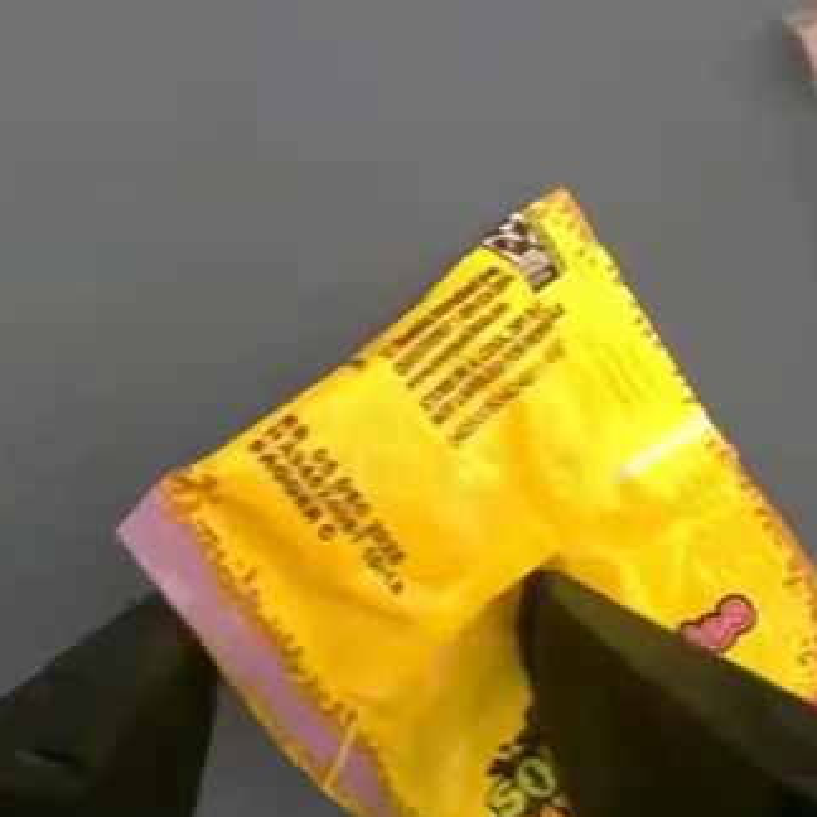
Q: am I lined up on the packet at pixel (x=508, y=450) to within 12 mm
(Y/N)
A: N
